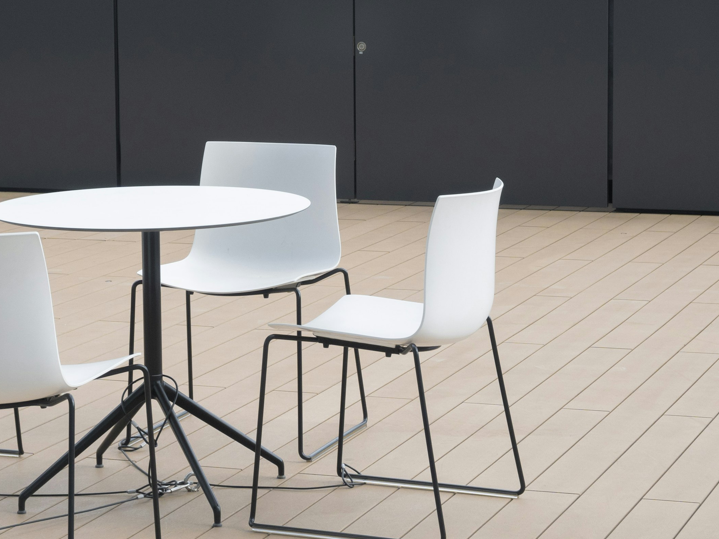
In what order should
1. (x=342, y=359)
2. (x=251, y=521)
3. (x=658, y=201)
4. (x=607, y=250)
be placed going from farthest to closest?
(x=658, y=201) > (x=607, y=250) > (x=342, y=359) > (x=251, y=521)

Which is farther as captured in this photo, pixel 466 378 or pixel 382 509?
pixel 466 378

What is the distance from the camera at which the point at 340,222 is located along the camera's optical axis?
809 centimetres

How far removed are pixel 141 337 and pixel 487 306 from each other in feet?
7.04

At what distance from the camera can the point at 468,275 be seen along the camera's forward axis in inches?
126

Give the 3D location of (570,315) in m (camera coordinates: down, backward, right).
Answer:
(0.19, -5.53, 0.86)

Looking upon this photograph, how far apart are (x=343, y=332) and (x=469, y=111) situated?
5596 millimetres

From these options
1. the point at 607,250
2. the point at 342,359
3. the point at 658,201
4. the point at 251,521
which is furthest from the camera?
the point at 658,201

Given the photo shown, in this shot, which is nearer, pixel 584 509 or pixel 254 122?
pixel 584 509

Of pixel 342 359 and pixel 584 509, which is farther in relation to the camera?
pixel 342 359

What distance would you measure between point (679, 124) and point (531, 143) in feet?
3.01

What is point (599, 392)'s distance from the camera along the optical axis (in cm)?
437

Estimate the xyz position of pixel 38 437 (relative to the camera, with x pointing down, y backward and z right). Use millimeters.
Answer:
(495, -3947, -946)

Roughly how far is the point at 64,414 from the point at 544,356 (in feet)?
5.68

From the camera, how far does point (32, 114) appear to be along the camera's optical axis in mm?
9391

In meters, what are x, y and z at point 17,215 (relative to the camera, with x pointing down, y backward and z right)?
(-0.13, -3.34, -0.85)

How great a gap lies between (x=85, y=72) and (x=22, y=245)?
684 centimetres

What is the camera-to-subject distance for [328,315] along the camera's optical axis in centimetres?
346

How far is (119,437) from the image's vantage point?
3967mm

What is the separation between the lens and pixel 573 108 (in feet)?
27.7

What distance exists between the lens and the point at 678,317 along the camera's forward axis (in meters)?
5.48

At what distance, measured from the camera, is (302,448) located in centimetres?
377

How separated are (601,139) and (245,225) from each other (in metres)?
4.75
